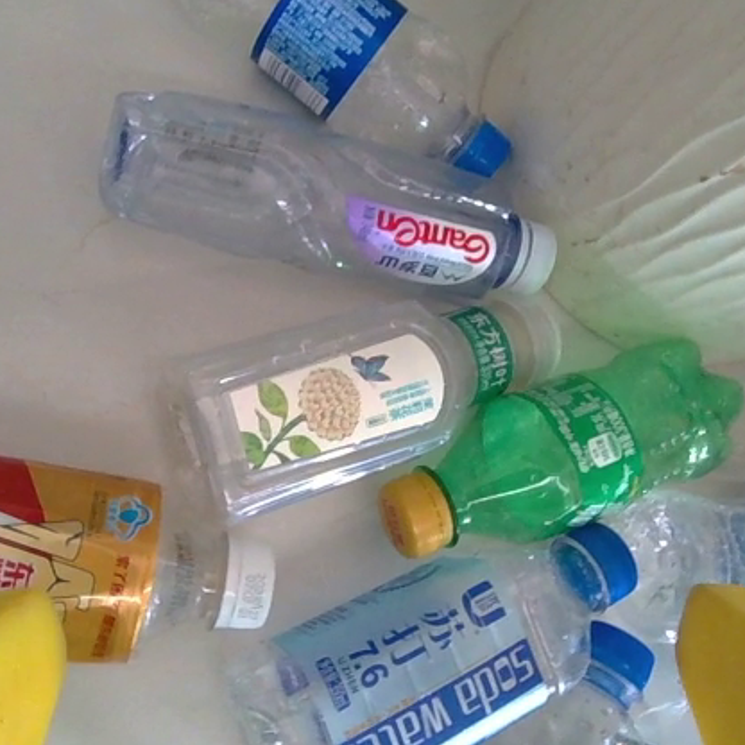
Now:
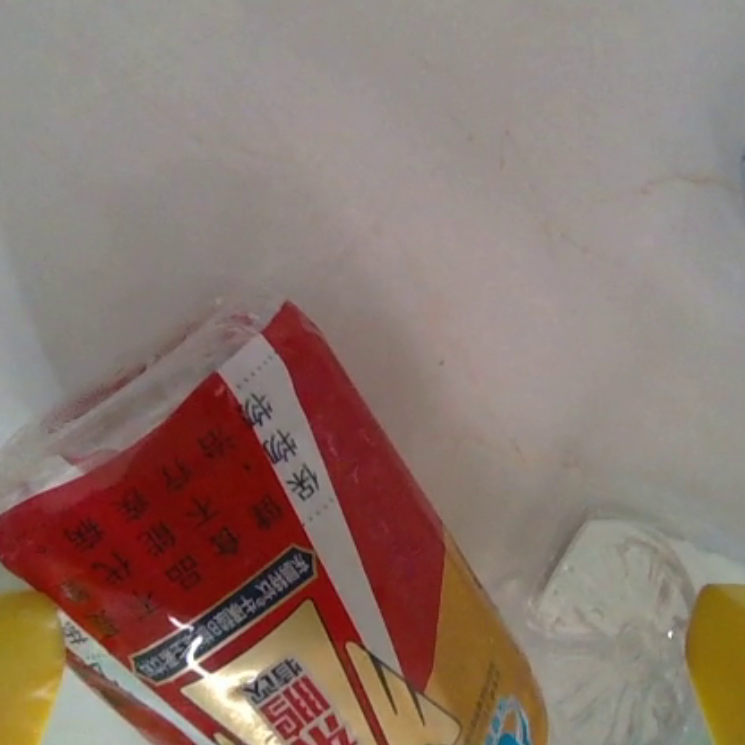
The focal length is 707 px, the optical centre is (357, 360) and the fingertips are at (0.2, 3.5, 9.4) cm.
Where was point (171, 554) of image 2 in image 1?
out of view
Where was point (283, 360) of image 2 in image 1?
out of view
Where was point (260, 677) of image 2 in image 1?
out of view
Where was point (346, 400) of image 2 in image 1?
out of view
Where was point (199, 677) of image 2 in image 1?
out of view
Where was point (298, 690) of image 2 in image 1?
out of view
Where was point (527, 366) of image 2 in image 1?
[93, 362]
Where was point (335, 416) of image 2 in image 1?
out of view
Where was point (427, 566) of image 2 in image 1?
[13, 478]
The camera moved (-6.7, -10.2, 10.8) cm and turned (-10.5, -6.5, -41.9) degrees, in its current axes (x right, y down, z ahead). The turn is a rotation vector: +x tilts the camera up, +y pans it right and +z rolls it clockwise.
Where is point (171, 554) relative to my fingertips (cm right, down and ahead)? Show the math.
Same point in image 1: out of view, so can't triangulate
Depth by eye ≈ 8.9 cm
Right of the camera = (x - centre x) · depth / focal length = (171 - 357) · 8.9 / 707 = -2.3 cm
Down from the camera = (y - centre y) · depth / focal length = (554 - 360) · 8.9 / 707 = 2.4 cm
From the fingertips = (right, down, depth) - fingertips = (-2.3, 2.4, 8.9) - (0.2, 3.5, 9.4) = (-2.5, -1.1, -0.5) cm
Would the fingertips close on that exact spot? maybe
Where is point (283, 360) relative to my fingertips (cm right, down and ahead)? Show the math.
Same point in image 1: out of view, so can't triangulate
Depth by eye ≈ 9.5 cm
Right of the camera = (x - centre x) · depth / focal length = (283 - 357) · 9.5 / 707 = -1.0 cm
Down from the camera = (y - centre y) · depth / focal length = (360 - 360) · 9.5 / 707 = 0.0 cm
From the fingertips = (right, down, depth) - fingertips = (-1.0, 0.0, 9.5) - (0.2, 3.5, 9.4) = (-1.2, -3.5, 0.1) cm
Would the fingertips close on that exact spot? no
